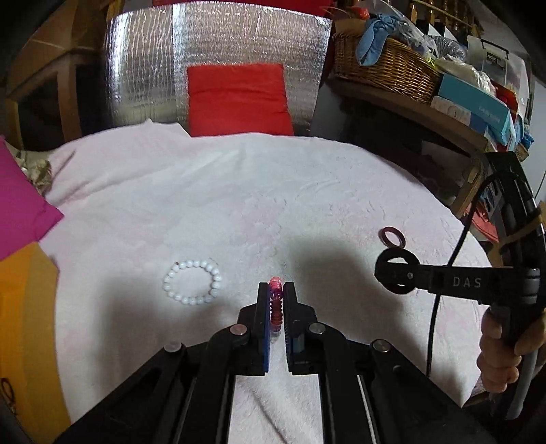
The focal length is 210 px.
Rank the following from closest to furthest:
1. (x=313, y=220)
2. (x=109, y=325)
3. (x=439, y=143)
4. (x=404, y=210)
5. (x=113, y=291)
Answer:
(x=109, y=325) < (x=113, y=291) < (x=313, y=220) < (x=404, y=210) < (x=439, y=143)

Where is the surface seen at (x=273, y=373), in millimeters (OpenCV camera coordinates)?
(1, 123, 157)

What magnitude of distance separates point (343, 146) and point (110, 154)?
710 millimetres

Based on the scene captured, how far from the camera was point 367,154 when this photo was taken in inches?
24.89

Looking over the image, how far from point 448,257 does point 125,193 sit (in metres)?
0.64

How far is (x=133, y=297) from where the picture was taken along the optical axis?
19.0 cm

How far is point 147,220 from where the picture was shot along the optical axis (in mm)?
280

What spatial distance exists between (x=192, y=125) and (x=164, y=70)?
1.107ft

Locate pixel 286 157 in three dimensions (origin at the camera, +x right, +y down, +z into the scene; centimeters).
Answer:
(3.4, -18.8, 48.9)

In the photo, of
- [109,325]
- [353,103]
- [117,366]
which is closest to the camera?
[117,366]

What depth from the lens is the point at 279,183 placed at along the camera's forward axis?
38.3 centimetres

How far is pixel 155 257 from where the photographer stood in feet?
0.77

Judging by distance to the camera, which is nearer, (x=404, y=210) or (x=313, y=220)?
(x=313, y=220)

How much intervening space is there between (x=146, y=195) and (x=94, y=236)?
127 millimetres

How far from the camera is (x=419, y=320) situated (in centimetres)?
20.0

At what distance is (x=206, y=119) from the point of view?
0.62 metres

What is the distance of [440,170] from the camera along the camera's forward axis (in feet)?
2.15

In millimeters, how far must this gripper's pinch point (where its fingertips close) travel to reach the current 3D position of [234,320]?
90

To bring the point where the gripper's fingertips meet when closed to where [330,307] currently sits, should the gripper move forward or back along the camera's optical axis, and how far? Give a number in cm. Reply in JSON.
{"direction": "forward", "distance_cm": 8.2}

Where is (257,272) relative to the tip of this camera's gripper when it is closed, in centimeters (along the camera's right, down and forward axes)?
(-1.7, 0.8, 10.9)

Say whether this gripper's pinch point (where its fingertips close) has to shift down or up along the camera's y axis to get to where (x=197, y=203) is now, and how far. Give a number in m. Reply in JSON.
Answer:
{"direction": "up", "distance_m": 0.085}

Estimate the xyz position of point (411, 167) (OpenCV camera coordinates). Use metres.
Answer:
(0.641, -0.309, 0.783)

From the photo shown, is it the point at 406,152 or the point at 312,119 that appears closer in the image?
the point at 406,152

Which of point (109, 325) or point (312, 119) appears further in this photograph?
point (312, 119)

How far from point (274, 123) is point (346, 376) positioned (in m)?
0.80

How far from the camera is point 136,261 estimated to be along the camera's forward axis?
0.738ft

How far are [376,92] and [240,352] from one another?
0.86m
